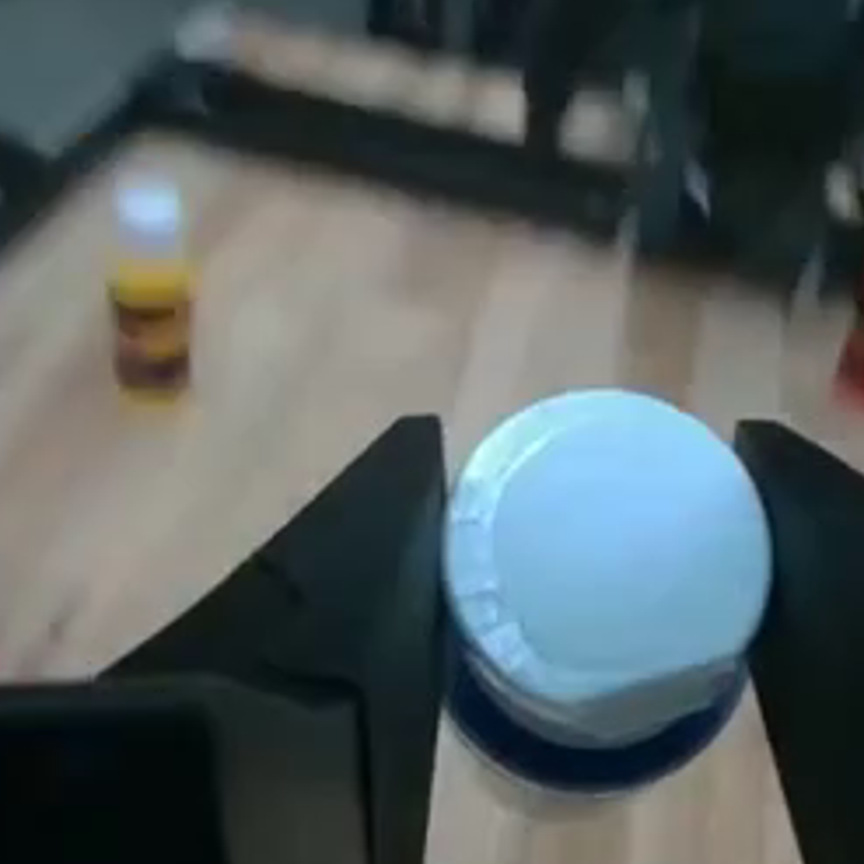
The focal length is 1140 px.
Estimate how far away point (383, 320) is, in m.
0.584
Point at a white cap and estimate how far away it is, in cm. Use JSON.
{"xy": [606, 557], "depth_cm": 8.5}
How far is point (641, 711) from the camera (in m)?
0.083
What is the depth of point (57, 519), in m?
0.447
